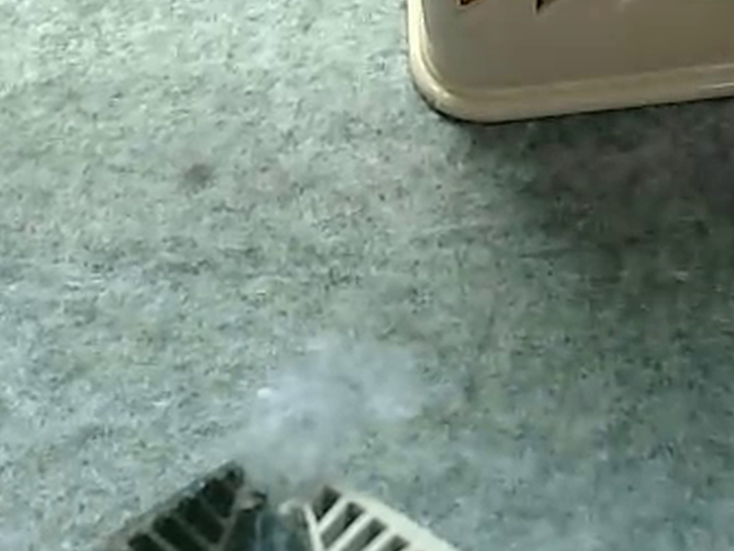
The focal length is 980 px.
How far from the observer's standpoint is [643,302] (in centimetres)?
19.4

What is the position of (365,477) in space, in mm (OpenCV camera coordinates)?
(0, 38, 183)

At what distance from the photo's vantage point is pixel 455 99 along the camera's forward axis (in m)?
0.221

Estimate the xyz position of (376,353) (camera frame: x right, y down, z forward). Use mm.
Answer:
(2, 16, 196)

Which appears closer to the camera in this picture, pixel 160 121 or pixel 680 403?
pixel 680 403

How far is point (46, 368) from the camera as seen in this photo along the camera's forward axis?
0.205 meters

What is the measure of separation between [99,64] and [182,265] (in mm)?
68

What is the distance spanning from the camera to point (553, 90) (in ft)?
0.708

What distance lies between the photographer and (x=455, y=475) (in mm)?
181

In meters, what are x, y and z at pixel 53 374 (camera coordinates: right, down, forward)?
(-0.066, 0.021, 0.203)

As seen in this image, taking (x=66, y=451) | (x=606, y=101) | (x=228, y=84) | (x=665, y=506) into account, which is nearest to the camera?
(x=665, y=506)

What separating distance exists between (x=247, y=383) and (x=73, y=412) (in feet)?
0.121

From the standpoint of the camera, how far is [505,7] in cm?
19.8

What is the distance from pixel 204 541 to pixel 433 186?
0.385 ft

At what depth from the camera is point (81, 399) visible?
199mm

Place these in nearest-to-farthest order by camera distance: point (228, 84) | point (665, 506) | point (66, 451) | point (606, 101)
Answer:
point (665, 506) → point (66, 451) → point (606, 101) → point (228, 84)

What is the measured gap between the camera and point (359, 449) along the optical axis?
18.6cm

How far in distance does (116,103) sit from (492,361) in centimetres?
11.5

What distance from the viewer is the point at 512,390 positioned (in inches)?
7.42

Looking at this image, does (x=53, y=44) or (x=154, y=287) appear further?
(x=53, y=44)

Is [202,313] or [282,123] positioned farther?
[282,123]

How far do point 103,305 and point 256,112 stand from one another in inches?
2.31

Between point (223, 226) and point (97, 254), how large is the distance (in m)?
0.029
